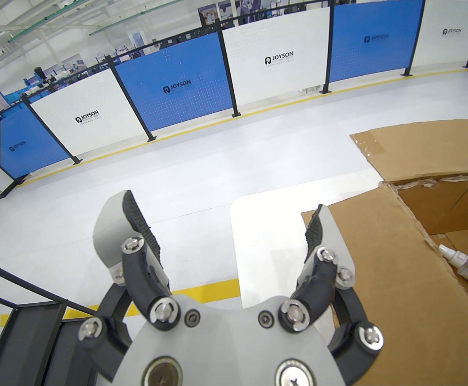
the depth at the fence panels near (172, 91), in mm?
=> 2456 mm
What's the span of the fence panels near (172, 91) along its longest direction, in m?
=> 1.400 m
